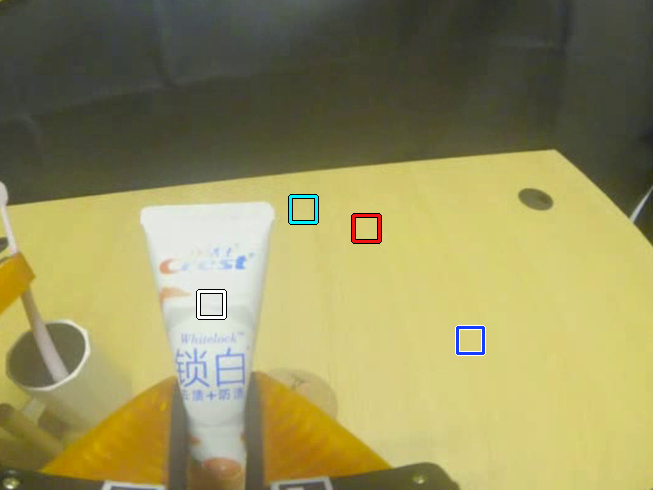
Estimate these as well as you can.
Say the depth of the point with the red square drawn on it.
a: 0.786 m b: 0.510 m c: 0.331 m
b
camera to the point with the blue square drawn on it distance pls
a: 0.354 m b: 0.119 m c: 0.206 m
a
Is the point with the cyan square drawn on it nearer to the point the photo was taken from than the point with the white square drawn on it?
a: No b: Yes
a
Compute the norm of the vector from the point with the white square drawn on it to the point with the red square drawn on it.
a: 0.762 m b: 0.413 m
b
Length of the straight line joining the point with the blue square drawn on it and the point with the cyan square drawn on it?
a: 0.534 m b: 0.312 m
b
